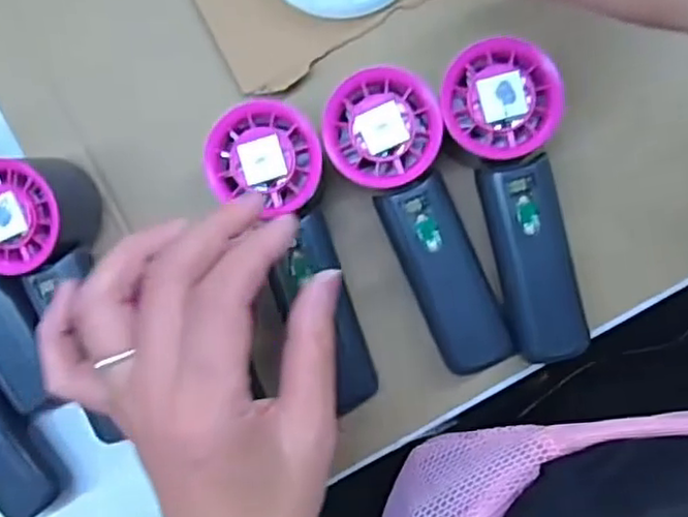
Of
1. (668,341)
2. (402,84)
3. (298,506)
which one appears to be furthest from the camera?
(668,341)

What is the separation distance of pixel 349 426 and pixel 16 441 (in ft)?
0.63

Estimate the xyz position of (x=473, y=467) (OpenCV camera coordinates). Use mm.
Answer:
(74, 119, 404)

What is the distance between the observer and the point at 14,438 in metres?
0.39

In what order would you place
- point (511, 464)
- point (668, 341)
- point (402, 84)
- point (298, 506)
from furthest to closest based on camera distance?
point (668, 341)
point (511, 464)
point (402, 84)
point (298, 506)

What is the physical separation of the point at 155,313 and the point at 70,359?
4.5cm

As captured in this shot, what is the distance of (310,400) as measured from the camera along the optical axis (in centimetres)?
28.3

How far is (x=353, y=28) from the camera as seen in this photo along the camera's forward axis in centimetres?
39.3

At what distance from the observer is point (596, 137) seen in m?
0.38

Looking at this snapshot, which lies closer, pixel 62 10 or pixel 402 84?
pixel 402 84

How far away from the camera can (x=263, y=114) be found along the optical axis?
1.142 ft

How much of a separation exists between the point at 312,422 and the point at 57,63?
0.869ft

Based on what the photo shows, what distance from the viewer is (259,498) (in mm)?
260

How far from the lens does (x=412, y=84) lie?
1.114ft

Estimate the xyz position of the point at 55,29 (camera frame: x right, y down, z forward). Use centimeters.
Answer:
(-16.5, -13.1, 40.5)

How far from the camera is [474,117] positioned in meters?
0.34

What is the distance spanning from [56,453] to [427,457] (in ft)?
0.70

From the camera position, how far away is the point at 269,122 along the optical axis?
35.0cm

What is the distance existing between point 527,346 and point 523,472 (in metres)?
0.08

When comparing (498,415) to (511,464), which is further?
(498,415)

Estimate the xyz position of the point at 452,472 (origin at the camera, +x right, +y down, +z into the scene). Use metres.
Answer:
(0.063, 0.123, 0.410)

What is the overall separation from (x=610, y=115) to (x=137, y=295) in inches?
10.25
